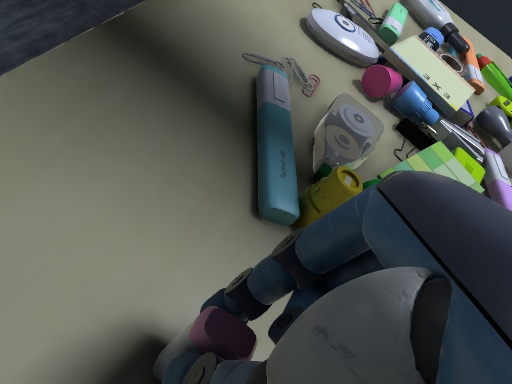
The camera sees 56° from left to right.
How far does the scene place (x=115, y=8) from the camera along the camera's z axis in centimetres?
160.3

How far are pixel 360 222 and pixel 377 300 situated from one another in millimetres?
47

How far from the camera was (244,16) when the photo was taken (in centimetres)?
35.5

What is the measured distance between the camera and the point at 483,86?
50.8 cm

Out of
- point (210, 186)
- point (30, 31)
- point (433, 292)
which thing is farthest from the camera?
point (30, 31)

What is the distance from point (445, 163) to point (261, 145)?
150 mm

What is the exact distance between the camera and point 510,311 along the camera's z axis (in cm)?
6.4

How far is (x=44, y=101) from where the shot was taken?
0.690 ft

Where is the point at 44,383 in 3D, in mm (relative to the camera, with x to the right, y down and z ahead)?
(-63, 57, 145)

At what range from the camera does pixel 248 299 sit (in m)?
0.149

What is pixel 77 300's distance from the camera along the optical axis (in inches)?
6.49

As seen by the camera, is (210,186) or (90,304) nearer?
(90,304)

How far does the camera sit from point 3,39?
126.6cm

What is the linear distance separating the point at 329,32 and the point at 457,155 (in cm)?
13.7

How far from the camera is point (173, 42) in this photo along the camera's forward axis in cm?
28.8

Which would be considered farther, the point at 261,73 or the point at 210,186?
the point at 261,73

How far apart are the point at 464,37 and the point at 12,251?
0.581 meters

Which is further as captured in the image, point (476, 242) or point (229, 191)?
point (229, 191)

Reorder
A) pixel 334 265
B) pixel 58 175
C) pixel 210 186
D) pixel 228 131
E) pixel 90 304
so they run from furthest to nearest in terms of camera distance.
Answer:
pixel 228 131 > pixel 210 186 > pixel 58 175 > pixel 90 304 > pixel 334 265

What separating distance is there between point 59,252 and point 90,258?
11 millimetres

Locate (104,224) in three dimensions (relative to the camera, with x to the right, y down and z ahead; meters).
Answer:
(-0.059, 0.013, 0.188)

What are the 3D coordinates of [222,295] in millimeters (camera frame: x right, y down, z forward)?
(-11, 33, 154)
